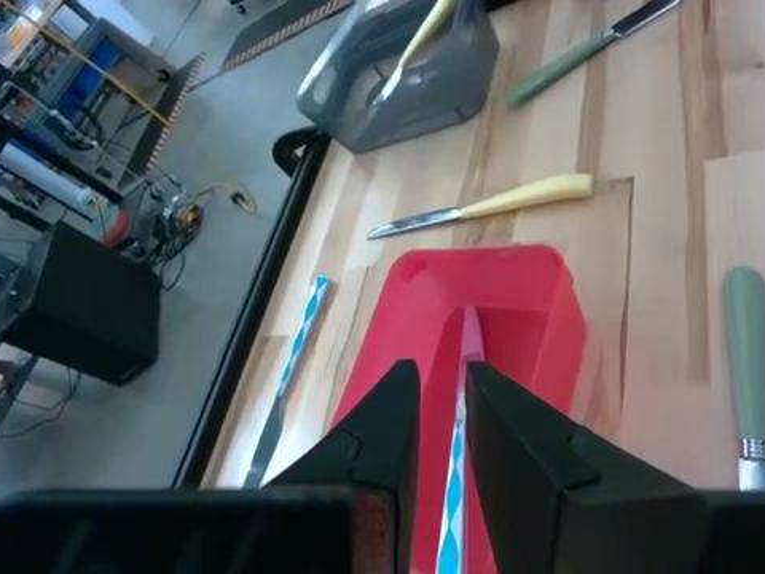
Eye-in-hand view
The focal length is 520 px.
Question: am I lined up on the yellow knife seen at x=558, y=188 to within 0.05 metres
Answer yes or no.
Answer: no

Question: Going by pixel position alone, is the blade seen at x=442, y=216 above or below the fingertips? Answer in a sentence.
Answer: In the photo, the blade seen at x=442, y=216 is above the fingertips.

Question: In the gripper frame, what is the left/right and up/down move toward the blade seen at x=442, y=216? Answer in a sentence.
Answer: Shift 0.029 metres to the right and 0.036 metres down.

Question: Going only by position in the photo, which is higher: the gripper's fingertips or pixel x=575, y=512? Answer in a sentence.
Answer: In the photo, the gripper's fingertips appear higher than pixel x=575, y=512.

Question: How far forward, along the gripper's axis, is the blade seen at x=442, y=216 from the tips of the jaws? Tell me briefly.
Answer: About 0.348 metres.

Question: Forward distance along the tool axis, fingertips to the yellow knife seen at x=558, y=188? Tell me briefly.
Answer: Roughly 0.290 metres.

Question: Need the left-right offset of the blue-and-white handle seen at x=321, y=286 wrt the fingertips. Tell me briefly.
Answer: Something like 0.082 metres to the left.

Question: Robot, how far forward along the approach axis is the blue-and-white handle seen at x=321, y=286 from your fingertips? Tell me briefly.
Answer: The blue-and-white handle seen at x=321, y=286: 0.369 metres.

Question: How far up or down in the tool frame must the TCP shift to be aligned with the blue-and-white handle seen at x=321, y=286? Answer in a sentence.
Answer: Move 0.108 metres down.

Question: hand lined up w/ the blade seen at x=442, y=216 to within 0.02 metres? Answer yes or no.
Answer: no

